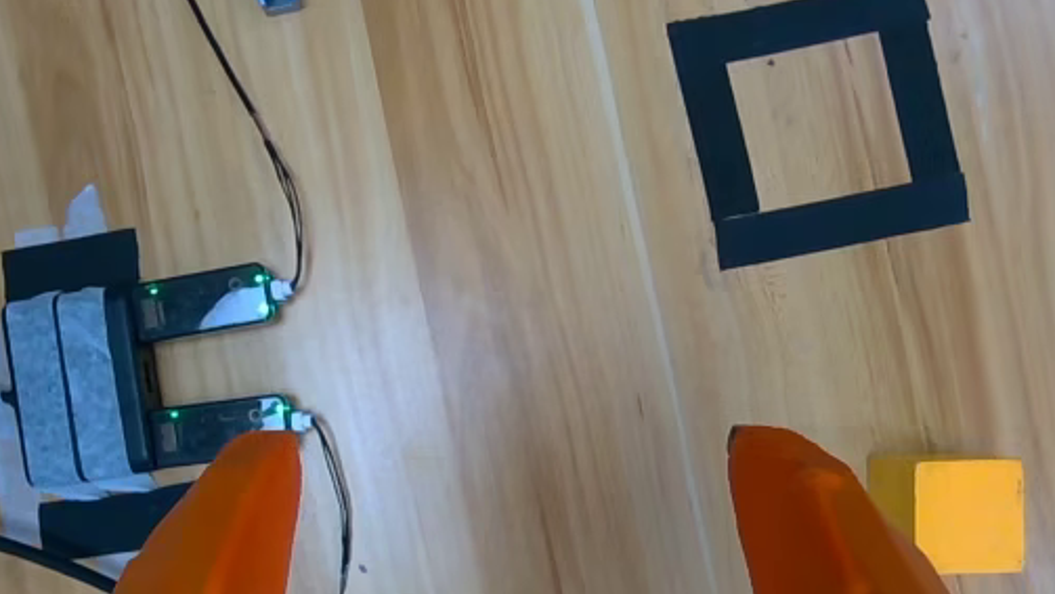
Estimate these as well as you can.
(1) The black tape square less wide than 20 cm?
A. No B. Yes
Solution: B
